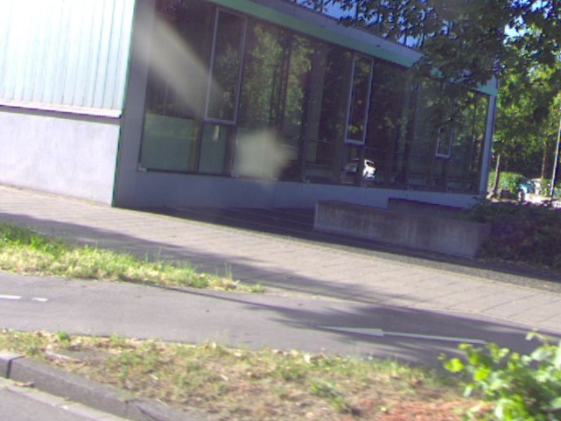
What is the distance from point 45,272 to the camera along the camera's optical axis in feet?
29.3

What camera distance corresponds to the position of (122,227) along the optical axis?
40.9 feet

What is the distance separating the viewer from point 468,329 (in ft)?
25.6

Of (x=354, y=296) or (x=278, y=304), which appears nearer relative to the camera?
(x=278, y=304)

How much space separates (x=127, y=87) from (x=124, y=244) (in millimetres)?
4493

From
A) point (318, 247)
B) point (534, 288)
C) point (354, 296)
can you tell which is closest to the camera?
point (354, 296)

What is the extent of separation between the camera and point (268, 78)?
59.6 feet

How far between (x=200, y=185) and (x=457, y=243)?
532 centimetres

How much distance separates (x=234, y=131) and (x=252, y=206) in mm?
1702

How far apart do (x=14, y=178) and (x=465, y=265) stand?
27.9 feet

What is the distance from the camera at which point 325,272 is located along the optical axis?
33.6 ft

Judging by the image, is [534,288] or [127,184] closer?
[534,288]

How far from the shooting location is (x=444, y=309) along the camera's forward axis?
8.71 meters

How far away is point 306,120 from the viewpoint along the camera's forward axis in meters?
19.1

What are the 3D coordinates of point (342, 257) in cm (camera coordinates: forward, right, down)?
(1157, 85, 61)

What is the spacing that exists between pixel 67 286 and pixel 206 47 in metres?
8.70

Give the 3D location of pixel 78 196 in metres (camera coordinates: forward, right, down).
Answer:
(15.15, -3.41, -0.25)

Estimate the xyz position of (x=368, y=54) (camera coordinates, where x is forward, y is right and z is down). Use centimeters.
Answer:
(2034, 212, -357)

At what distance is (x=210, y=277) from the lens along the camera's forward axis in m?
9.36

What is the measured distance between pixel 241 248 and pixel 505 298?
3.69m

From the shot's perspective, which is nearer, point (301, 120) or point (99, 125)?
point (99, 125)

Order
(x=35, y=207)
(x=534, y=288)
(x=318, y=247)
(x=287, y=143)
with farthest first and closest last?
(x=287, y=143), (x=35, y=207), (x=318, y=247), (x=534, y=288)

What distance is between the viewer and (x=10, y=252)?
963 cm
